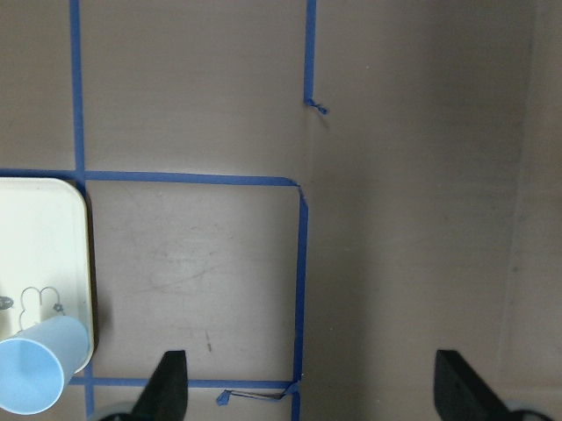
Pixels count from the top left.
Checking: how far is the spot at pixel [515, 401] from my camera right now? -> approx. 487mm
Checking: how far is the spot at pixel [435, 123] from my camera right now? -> approx. 434mm
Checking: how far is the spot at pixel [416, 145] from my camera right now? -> approx. 437mm
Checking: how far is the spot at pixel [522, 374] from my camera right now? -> approx. 482mm
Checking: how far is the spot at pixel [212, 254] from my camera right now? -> approx. 451mm
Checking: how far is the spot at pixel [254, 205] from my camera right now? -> approx. 443mm
